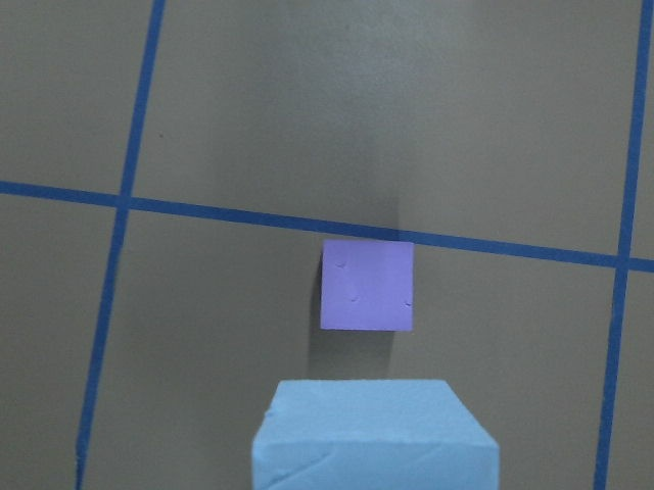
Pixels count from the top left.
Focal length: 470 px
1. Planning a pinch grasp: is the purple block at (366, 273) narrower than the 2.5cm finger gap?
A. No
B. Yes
A.
